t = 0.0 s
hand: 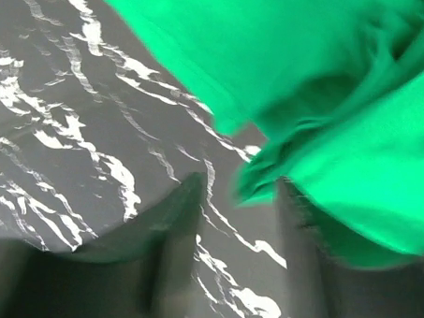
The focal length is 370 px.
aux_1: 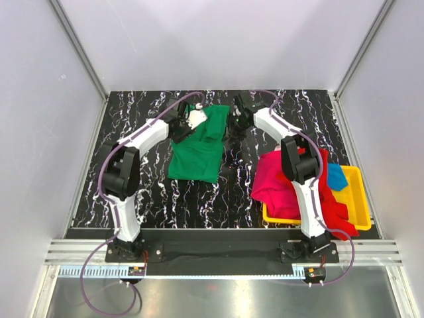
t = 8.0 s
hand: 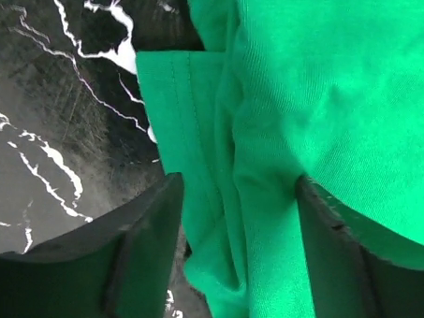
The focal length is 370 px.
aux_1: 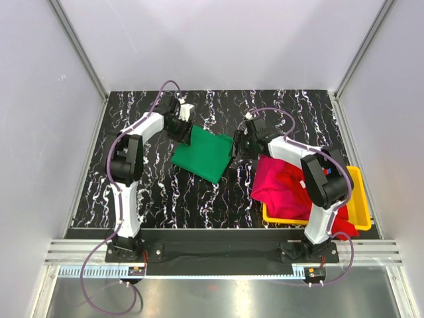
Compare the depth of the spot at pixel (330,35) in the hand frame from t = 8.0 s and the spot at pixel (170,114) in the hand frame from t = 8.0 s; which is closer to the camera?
Should be the spot at pixel (330,35) in the hand frame from t = 8.0 s.

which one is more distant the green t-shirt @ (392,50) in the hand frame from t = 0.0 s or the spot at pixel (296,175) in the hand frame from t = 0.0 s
The spot at pixel (296,175) in the hand frame from t = 0.0 s.

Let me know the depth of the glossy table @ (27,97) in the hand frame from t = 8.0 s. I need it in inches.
The glossy table @ (27,97) in the hand frame from t = 8.0 s sits about 5.8 in away.

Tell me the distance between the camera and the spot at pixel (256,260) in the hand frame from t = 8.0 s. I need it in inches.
It's roughly 5.9 in from the lens.

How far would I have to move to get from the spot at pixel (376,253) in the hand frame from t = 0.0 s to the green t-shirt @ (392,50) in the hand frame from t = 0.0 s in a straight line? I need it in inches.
approx 4.0 in

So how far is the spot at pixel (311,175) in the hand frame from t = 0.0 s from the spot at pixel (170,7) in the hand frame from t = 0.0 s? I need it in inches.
roughly 4.6 in

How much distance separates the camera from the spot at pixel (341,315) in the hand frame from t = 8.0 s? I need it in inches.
It's about 3.4 in away.

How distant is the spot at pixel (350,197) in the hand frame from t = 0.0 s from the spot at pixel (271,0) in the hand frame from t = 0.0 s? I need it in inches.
That's roughly 4.0 in.

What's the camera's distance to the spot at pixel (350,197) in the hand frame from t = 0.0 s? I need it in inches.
6.9 in or so.

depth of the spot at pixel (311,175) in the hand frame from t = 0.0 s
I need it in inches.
The depth is 6.9 in.

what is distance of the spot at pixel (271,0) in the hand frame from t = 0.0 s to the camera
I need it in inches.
6.4 in.

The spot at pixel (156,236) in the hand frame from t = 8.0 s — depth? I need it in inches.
It's about 4.5 in away.

